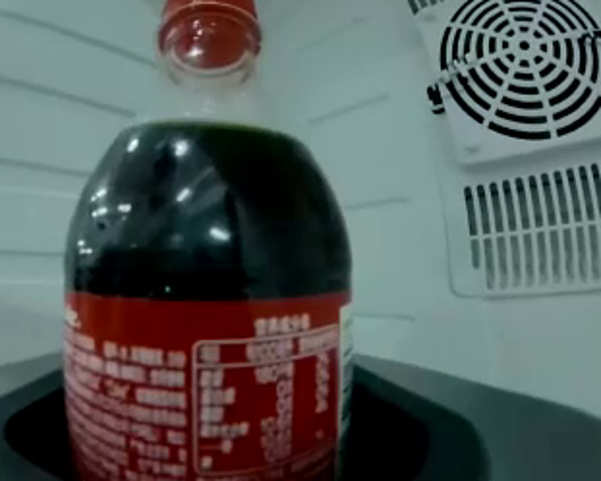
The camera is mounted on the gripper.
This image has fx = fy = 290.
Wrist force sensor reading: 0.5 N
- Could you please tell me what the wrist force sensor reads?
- 0.5 N
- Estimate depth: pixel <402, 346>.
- Roughly 0.160 m.
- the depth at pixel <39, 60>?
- Depth: 0.089 m.
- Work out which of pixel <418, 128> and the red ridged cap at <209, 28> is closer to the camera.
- The red ridged cap at <209, 28> is closer.
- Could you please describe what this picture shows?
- A bottle of dark liquid with a red cap and red label stands in front of pale ridged walls, with a round vent grille and a slotted vent on the right.
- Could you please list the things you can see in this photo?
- Bottle with red cap and label, round vent grille, slotted vent, dark grey surface
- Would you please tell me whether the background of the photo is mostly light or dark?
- The background is mostly light.
